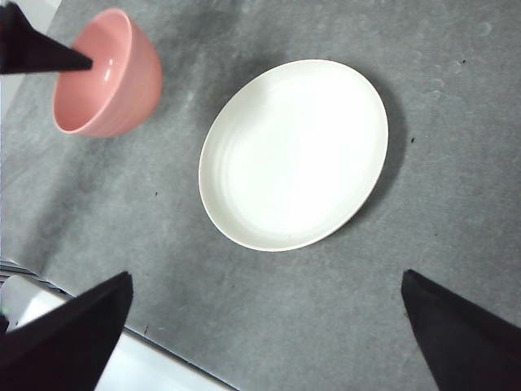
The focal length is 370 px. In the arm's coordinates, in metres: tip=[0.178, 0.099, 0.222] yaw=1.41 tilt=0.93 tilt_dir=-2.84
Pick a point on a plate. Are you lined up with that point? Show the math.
Plate: at (294, 151)
Spot straight below the gripper: (401, 330)
Error right in the image ≈ -0.077 m
Error up in the image ≈ 0.172 m
Image right, in the arm's axes = (cos(yaw), sin(yaw)) = (cos(1.41), sin(1.41)) = (0.160, 0.987)
Image up, in the arm's axes = (-sin(yaw), cos(yaw)) = (-0.987, 0.160)
Move = error right × image right + error up × image up = -0.077 × (0.160, 0.987) + 0.172 × (-0.987, 0.160) = (-0.182, -0.048) m
Target = tip + move = (0.178, 0.099) + (-0.182, -0.048) = (-0.004, 0.051) m
Length of the move = √((-0.182)² + (-0.048)²) = 0.188 m
Lined up (within 0.02 m)? 0.188 ≥ 0.02, so no
